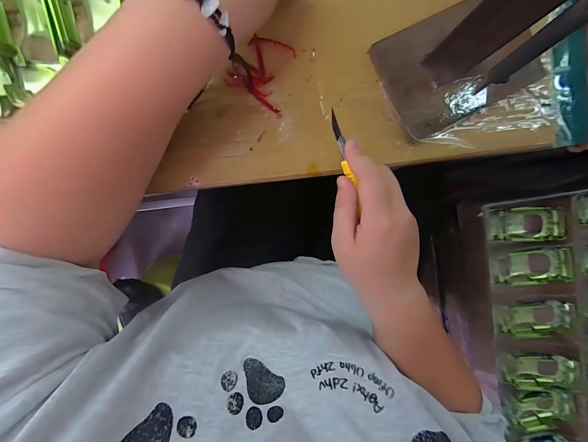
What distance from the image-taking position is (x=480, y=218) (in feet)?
1.278

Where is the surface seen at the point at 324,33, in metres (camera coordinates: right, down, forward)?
(0.029, -0.181, 0.249)

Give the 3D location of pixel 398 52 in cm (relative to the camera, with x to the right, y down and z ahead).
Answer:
(9.9, -15.9, 24.3)

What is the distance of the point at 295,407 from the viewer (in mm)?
226

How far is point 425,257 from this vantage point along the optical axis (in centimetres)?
56.1

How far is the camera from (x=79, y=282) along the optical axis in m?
0.187

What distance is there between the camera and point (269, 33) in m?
0.238

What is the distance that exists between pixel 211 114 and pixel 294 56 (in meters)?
0.097

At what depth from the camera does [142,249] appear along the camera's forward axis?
1.020m

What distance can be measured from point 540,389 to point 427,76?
53.4 centimetres

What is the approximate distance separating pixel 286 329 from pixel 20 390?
0.202m

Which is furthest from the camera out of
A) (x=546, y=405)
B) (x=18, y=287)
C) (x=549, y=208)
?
(x=546, y=405)

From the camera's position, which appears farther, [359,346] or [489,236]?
[489,236]

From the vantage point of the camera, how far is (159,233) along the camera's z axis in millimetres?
1025

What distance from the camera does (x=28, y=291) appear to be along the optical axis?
158mm

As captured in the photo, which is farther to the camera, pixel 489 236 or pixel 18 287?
pixel 489 236

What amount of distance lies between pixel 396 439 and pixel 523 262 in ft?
1.304

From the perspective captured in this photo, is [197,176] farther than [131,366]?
Yes

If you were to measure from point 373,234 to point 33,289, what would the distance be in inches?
9.24

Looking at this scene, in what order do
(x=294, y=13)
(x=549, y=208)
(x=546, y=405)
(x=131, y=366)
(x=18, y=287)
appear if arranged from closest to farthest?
(x=18, y=287) → (x=131, y=366) → (x=294, y=13) → (x=549, y=208) → (x=546, y=405)

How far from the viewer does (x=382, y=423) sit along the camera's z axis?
0.217 meters

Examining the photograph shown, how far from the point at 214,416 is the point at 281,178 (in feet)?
0.686

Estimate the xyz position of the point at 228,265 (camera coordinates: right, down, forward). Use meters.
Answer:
(-0.103, 0.070, 0.405)
